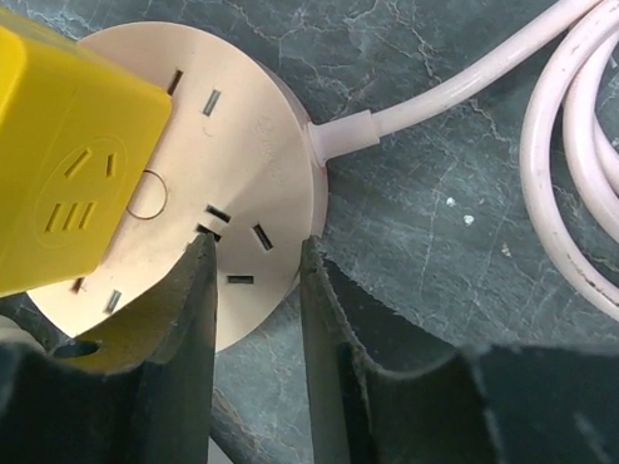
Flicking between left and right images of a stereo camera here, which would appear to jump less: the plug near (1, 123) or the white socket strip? the white socket strip
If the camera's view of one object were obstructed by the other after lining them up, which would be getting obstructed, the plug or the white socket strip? the white socket strip
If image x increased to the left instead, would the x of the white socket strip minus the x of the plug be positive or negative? negative
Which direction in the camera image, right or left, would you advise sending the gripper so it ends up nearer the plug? left
